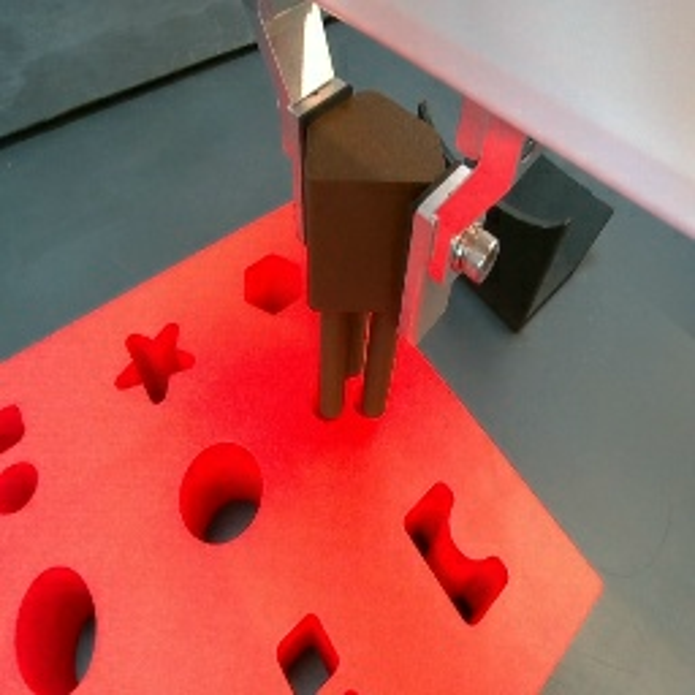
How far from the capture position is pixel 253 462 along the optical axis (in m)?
0.194

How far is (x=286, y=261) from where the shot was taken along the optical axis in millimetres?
251

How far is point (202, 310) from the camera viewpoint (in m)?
0.228

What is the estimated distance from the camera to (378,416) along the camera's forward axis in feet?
0.609

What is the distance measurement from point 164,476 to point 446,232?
144mm

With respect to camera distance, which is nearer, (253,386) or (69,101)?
(253,386)

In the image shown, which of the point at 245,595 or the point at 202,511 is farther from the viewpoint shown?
the point at 202,511

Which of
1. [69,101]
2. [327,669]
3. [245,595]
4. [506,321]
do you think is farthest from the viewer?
[69,101]

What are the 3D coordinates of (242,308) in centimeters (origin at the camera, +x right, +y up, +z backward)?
(-5.2, 1.7, -23.0)

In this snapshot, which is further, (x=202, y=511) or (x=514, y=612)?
(x=202, y=511)

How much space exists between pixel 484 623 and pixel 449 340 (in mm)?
155

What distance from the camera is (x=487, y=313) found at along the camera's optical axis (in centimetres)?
30.7

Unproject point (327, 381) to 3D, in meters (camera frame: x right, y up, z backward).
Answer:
(-0.005, -0.009, -0.174)

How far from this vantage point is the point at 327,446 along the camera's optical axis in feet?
0.643

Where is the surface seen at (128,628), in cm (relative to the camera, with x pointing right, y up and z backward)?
(-7.8, -7.7, -15.6)

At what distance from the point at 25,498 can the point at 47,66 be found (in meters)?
0.317

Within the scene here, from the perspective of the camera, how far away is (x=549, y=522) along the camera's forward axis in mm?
186

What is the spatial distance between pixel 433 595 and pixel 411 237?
4.44 inches

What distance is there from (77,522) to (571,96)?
197 mm

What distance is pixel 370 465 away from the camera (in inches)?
7.60

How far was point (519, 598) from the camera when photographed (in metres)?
0.171

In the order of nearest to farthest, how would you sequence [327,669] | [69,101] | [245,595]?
1. [245,595]
2. [327,669]
3. [69,101]

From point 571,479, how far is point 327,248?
203mm
